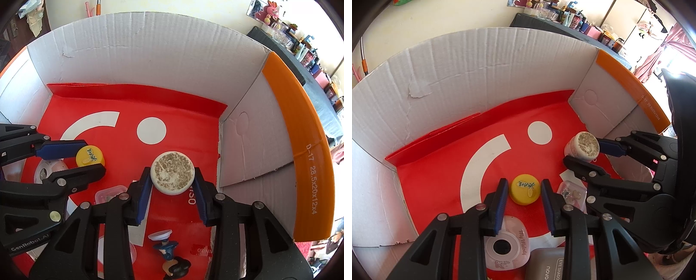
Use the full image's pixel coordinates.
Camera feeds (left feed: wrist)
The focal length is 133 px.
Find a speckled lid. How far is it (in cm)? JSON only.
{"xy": [172, 172], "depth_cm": 9.8}
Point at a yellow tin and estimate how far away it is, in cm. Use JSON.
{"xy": [90, 156], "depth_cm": 11.2}
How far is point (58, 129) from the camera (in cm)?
13.0
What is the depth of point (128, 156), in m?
0.132
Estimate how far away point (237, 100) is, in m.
0.126
